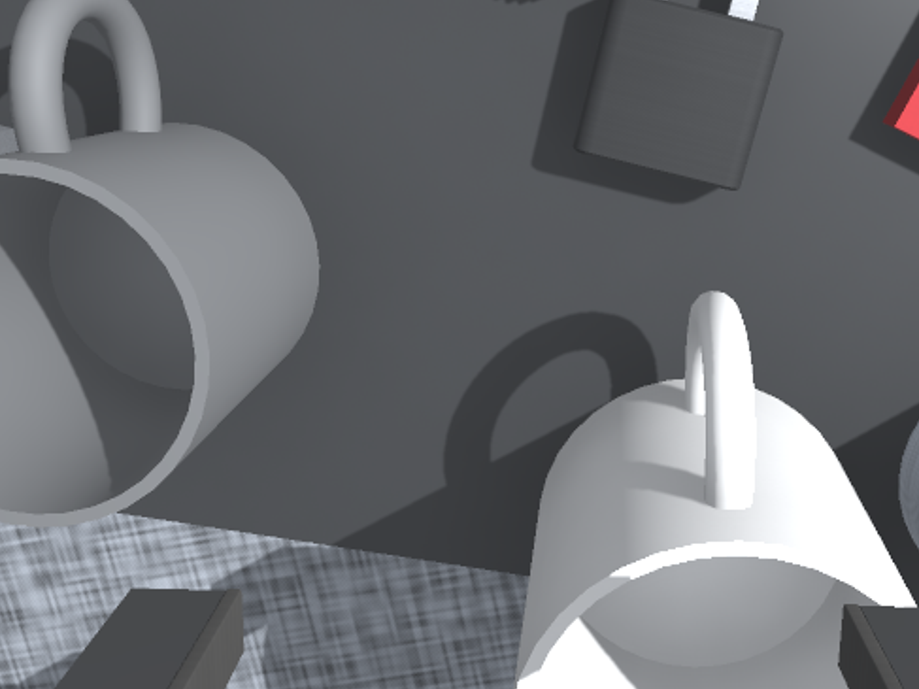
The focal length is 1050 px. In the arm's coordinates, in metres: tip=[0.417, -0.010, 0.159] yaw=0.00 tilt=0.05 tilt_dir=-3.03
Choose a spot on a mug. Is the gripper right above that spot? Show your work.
Mug: pixel (667, 514)
Spot straight below the gripper: (574, 331)
Error right in the picture ~ 0.022 m
Error up in the picture ~ -0.015 m
Picture right, in the arm's axes = (cos(yaw), sin(yaw)) = (cos(0.00), sin(0.00)) = (1.000, 0.000)
Picture up, in the arm's axes = (-sin(yaw), cos(yaw)) = (0.000, 1.000)
Move = error right * picture right + error up * picture up = 0.022 * (1.000, 0.000) + (-0.015) * (0.000, 1.000) = (0.022, -0.015) m
Goal = tip + move = (0.417, -0.010) + (0.022, -0.015) = (0.439, -0.025) m
Length of the move = sqrt(0.022**2 + (-0.015)**2) = 0.027 m
Lined up (within 0.02 m)? 0.027 >= 0.02, so no
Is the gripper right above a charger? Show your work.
Charger: pixel (680, 76)
Spot straight below the gripper: (574, 331)
Error right in the picture ~ 0.025 m
Error up in the picture ~ 0.071 m
Picture right, in the arm's axes = (cos(yaw), sin(yaw)) = (cos(0.00), sin(0.00)) = (1.000, 0.000)
Picture up, in the arm's axes = (-sin(yaw), cos(yaw)) = (0.000, 1.000)
Move = error right * picture right + error up * picture up = 0.025 * (1.000, 0.000) + 0.071 * (0.000, 1.000) = (0.025, 0.071) m
Goal = tip + move = (0.417, -0.010) + (0.025, 0.071) = (0.442, 0.061) m
Length of the move = sqrt(0.025**2 + 0.071**2) = 0.075 m
Lined up (within 0.02 m)? 0.075 >= 0.02, so no
